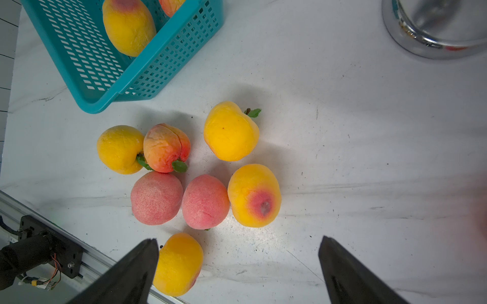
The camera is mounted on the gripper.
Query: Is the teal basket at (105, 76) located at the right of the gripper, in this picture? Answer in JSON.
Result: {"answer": false}
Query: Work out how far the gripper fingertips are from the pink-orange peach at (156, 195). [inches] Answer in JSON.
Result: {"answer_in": 7.7}
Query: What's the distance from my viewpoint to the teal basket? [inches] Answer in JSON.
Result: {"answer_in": 11.1}
